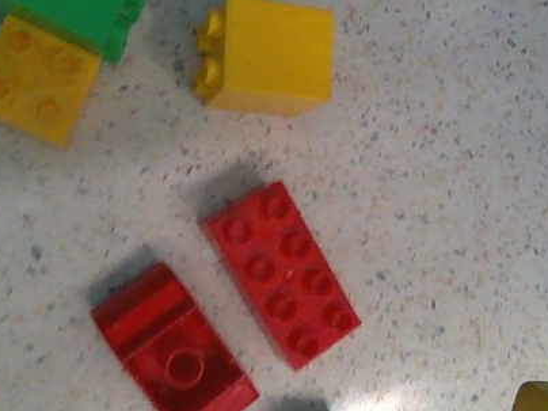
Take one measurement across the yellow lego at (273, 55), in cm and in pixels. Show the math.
Physical span ~ 4.8 cm
Endpoints: (199, 49), (333, 61)
Span in the image = sqrt((333 - 199)**2 + (61 - 49)**2) = 135 px
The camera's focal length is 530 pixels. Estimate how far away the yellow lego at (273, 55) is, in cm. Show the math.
Distance from the camera = focal length * physical span / span in the image = 530 * 4.8 / 135 = 18.8 cm
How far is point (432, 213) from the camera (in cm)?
22.8
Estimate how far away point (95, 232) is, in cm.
19.0
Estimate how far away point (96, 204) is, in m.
0.19
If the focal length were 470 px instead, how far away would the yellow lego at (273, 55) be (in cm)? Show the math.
Distance from the camera = focal length * physical span / span in the image = 470 * 4.8 / 135 = 16.7 cm
